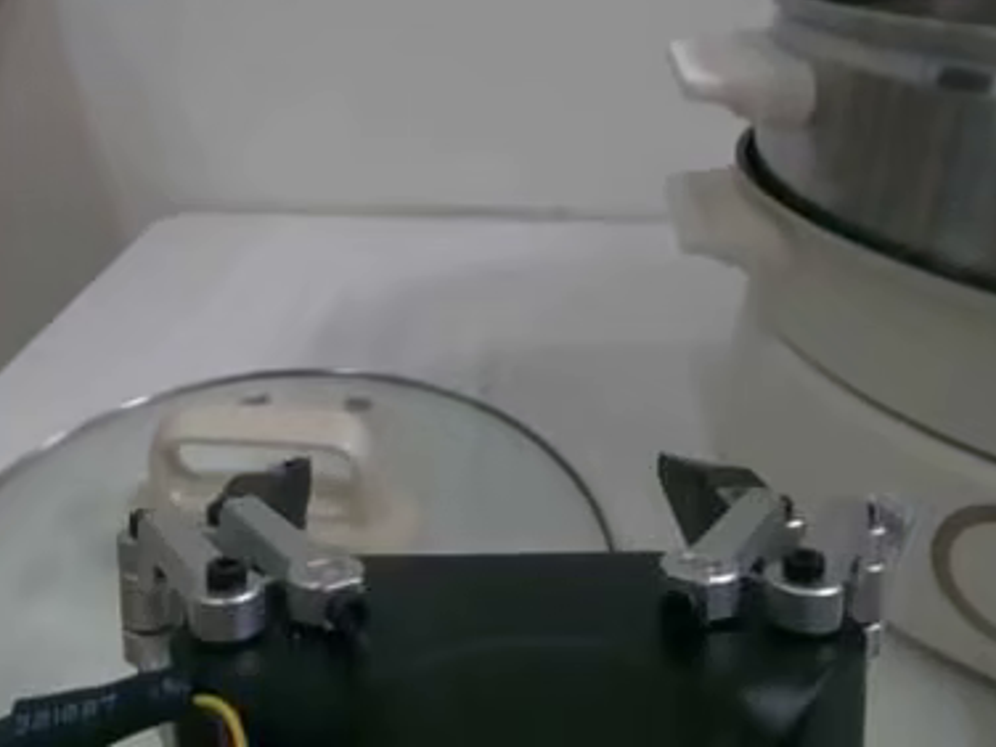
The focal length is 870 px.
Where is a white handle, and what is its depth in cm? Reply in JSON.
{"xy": [737, 72], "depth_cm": 31.2}
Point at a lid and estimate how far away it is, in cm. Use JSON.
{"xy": [443, 478], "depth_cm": 40.2}
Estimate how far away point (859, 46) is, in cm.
27.3
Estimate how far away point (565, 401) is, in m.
0.469
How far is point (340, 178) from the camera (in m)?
0.717
